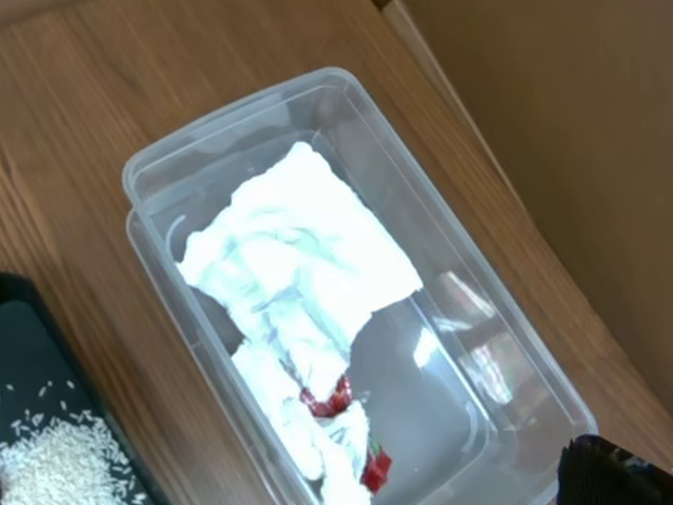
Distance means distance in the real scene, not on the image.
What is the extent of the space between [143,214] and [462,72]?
34.7cm

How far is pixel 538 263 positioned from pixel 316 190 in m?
0.219

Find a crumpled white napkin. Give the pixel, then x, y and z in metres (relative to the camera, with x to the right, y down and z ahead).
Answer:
(290, 257), at (-0.035, 0.004, 0.445)

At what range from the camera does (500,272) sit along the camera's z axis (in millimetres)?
535

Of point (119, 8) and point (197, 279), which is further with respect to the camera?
point (119, 8)

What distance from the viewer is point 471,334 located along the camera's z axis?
0.463 metres

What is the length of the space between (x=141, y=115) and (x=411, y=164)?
226mm

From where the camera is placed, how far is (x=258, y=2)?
0.548 m

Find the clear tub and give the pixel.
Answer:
[480,350]

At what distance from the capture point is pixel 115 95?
18.82 inches

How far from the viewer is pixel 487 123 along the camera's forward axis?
588 mm

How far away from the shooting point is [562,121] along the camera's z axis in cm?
51.2

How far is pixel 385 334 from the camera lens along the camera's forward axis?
0.481 meters

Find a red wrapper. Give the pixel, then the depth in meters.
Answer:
(376, 469), 0.428 meters

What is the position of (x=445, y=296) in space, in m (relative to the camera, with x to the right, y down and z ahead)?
(0.083, 0.034, 0.467)

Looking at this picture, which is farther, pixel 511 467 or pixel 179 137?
pixel 511 467

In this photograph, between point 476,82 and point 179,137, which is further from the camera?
point 476,82

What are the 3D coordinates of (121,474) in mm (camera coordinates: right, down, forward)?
(-148, 153, 394)

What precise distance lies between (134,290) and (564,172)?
37.6cm

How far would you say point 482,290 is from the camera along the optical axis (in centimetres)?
43.1
